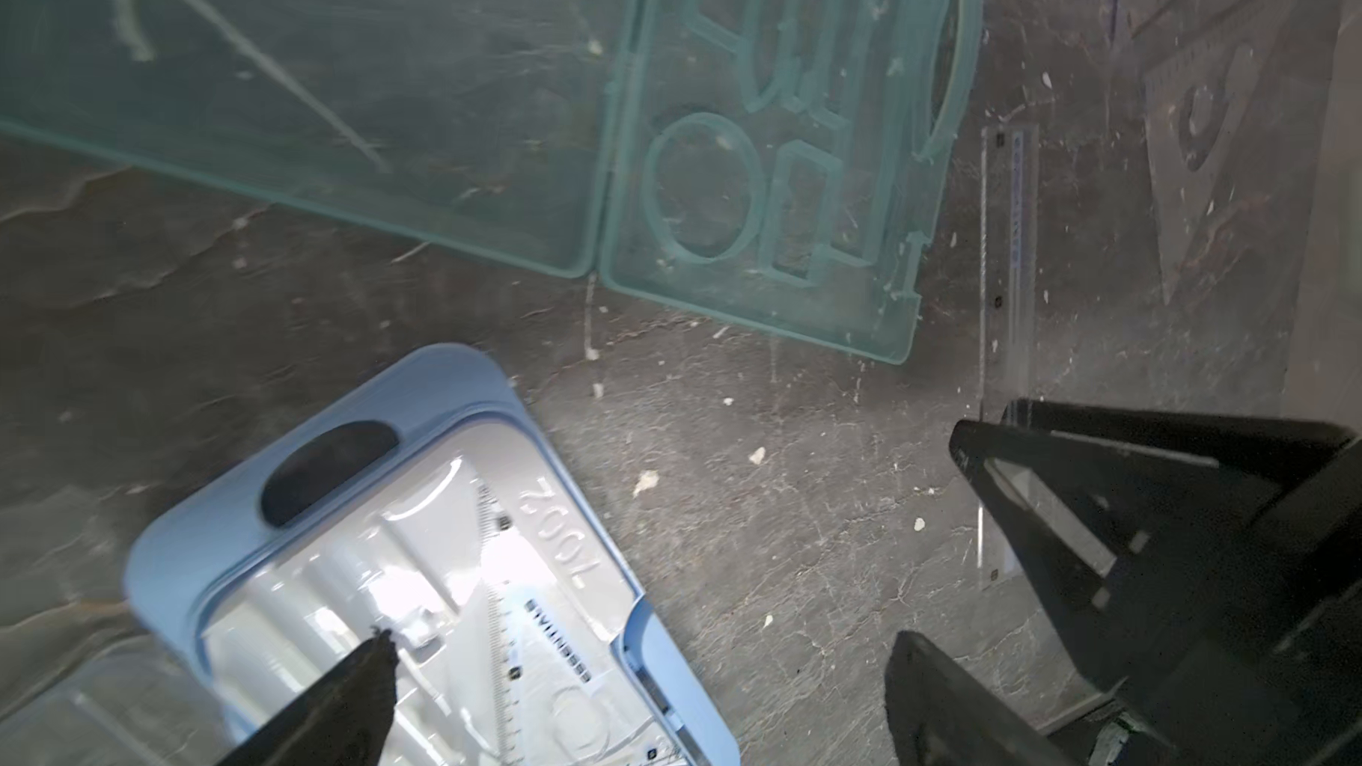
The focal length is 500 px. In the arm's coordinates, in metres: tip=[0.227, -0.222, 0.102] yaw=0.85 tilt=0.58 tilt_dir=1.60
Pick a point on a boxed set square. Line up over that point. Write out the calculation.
Boxed set square: pixel (539, 656)
Where the gripper would land: (550, 545)
Gap right in the image ≈ -0.004 m
Gap up in the image ≈ -0.034 m
Image right, in the arm's axes = (cos(yaw), sin(yaw)) = (cos(0.85), sin(0.85)) = (0.660, 0.751)
Image up, in the arm's axes = (-sin(yaw), cos(yaw)) = (-0.751, 0.660)
Move = gap right × image right + gap up × image up = -0.004 × (0.660, 0.751) + (-0.034) × (-0.751, 0.660) = (0.023, -0.025) m
Target = tip + move = (0.227, -0.222) + (0.023, -0.025) = (0.250, -0.247) m
Distance to move = √(0.023² + (-0.025)²) = 0.034 m
Lined up before moving (within 0.02 m)? 0.034 ≥ 0.02, so no
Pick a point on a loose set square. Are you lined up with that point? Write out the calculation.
Loose set square: pixel (1168, 151)
Where the gripper would land: (550, 545)
Gap right in the image ≈ 0.401 m
Gap up in the image ≈ 0.167 m
Image right, in the arm's axes = (cos(yaw), sin(yaw)) = (cos(0.85), sin(0.85)) = (0.660, 0.751)
Image up, in the arm's axes = (-sin(yaw), cos(yaw)) = (-0.751, 0.660)
Move = gap right × image right + gap up × image up = 0.401 × (0.660, 0.751) + 0.167 × (-0.751, 0.660) = (0.139, 0.411) m
Target = tip + move = (0.227, -0.222) + (0.139, 0.411) = (0.366, 0.189) m
Distance to move = √(0.139² + 0.411²) = 0.434 m
Lined up (within 0.02 m)? 0.434 ≥ 0.02, so no
